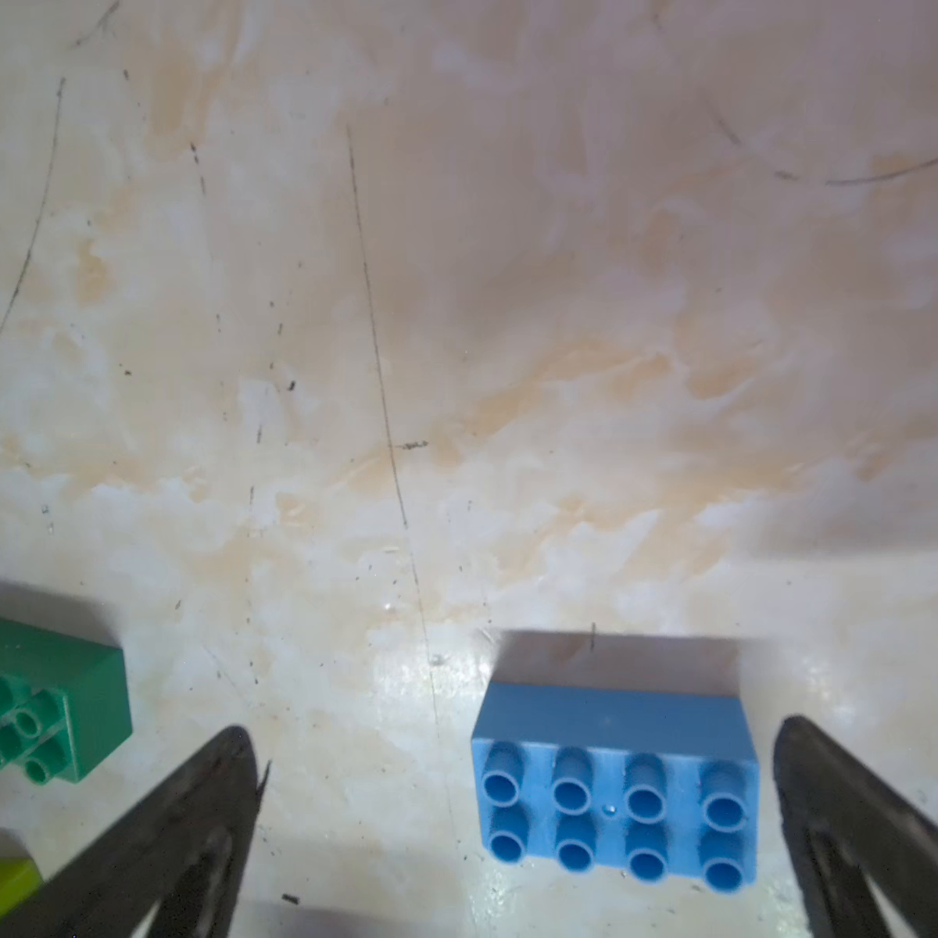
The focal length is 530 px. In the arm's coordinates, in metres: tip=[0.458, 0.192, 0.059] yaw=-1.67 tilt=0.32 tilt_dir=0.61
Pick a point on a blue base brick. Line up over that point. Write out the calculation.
Blue base brick: at (617, 779)
Spot straight below the gripper: (551, 626)
Gap right in the image: about 0.018 m
Gap up in the image: about -0.021 m
Image right, in the arm's axes = (cos(yaw), sin(yaw)) = (cos(-1.67), sin(-1.67)) = (-0.099, -0.995)
Image up, in the arm's axes = (-sin(yaw), cos(yaw)) = (0.995, -0.099)
Move = gap right * image right + gap up * image up = 0.018 * (-0.099, -0.995) + (-0.021) * (0.995, -0.099) = (-0.023, -0.016) m
New position = tip + move = (0.458, 0.192) + (-0.023, -0.016) = (0.435, 0.176) m
Length of the move = sqrt((-0.023)^2 + (-0.016)^2) = 0.028 m
Lined up before moving (within 0.02 m)? 0.028 >= 0.02, so no
